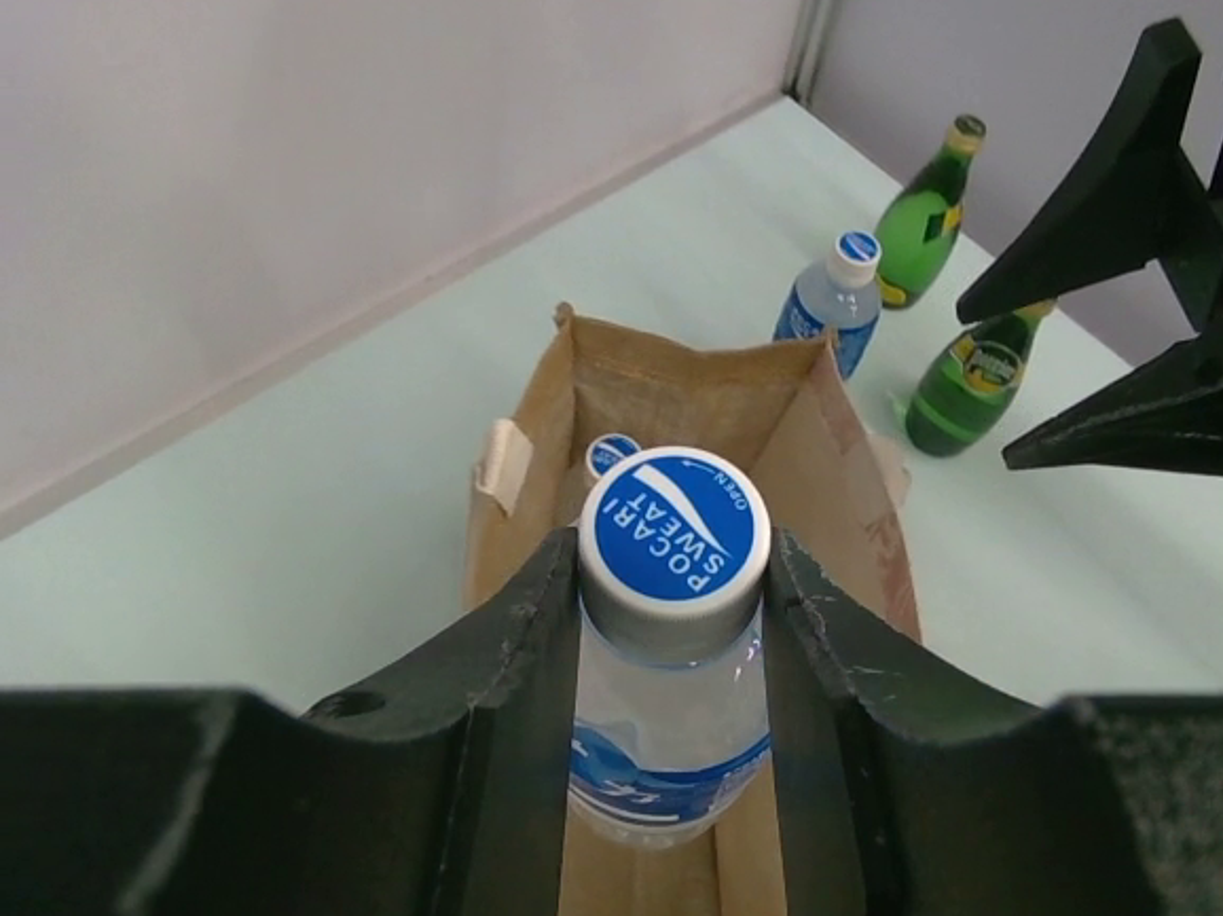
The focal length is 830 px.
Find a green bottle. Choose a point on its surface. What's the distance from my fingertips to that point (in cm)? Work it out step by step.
Where the fingertips would meet: pixel (673, 547), depth ~ 14.9 cm
Green bottle: pixel (919, 225), depth ~ 67.9 cm
Ahead = object depth - fingertip depth = 67.9 - 14.9 = 53.0 cm
Right of the fingertips ~ 19.6 cm
Down from the fingertips ~ -20.2 cm
Total distance = sqrt(ahead**2 + right**2 + down**2) = sqrt(53.0**2 + 19.6**2 + (-20.2)**2) = 60.0 cm
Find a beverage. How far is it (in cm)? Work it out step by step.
Position in the image: (834, 292)
Opposite edges: (797, 279), (877, 316)
Apparent size = sqrt((877 - 797)**2 + (316 - 279)**2) = 88 px
Actual size ~ 5.9 cm
Distance = focal length * actual size / apparent size = 830 * 5.9 / 88 = 55.6 cm
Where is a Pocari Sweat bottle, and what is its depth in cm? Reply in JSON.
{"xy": [673, 525], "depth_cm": 12.4}
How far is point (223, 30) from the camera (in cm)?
46.2
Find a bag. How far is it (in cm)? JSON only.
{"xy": [769, 409], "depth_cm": 45.8}
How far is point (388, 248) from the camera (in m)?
0.673
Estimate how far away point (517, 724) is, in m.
0.084
